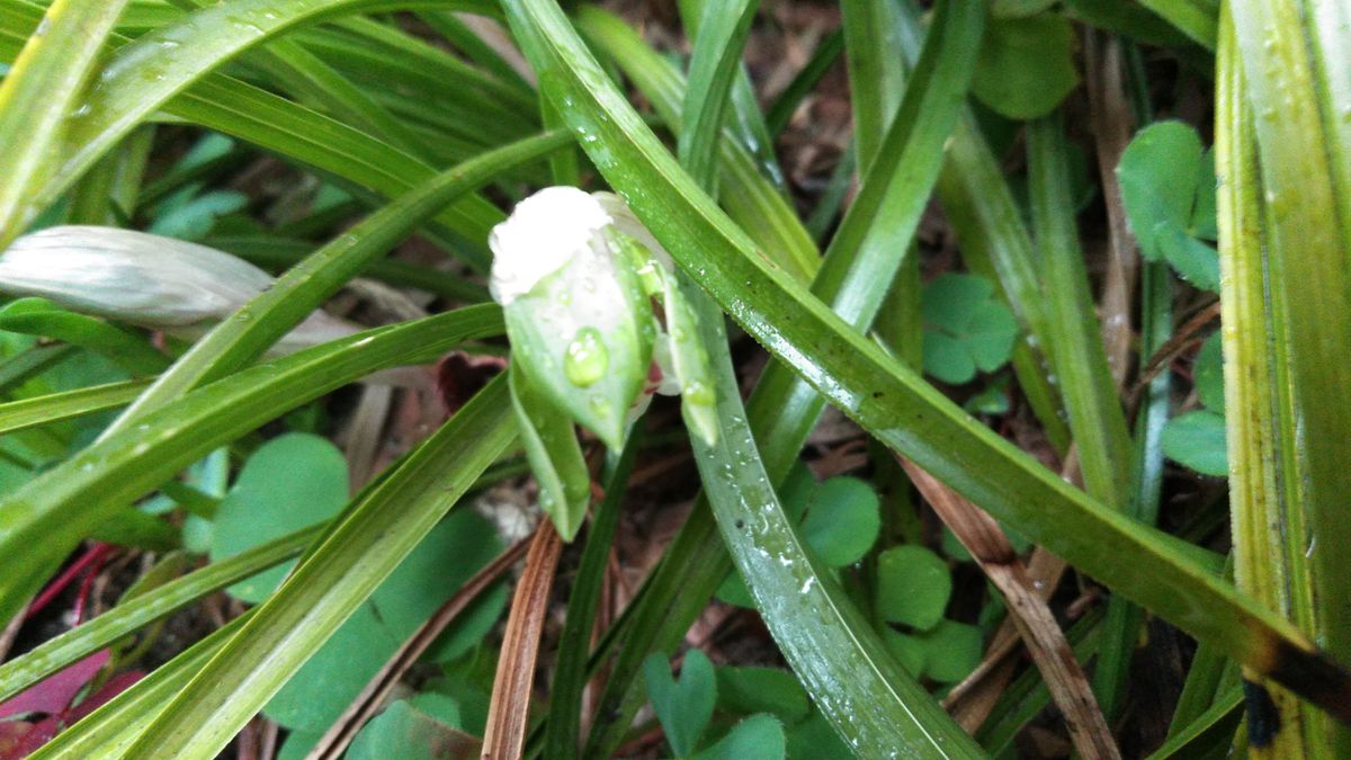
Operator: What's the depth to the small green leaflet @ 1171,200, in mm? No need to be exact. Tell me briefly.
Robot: 104mm, roughly.
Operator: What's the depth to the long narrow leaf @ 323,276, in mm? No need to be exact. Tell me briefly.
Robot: 92mm, roughly.
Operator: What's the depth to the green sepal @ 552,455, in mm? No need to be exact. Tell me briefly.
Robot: 74mm, roughly.
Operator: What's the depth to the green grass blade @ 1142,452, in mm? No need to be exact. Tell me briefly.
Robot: 109mm, roughly.
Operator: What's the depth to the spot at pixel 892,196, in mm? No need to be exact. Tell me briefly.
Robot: 111mm, roughly.
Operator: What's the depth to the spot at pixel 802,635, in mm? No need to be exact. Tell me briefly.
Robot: 88mm, roughly.
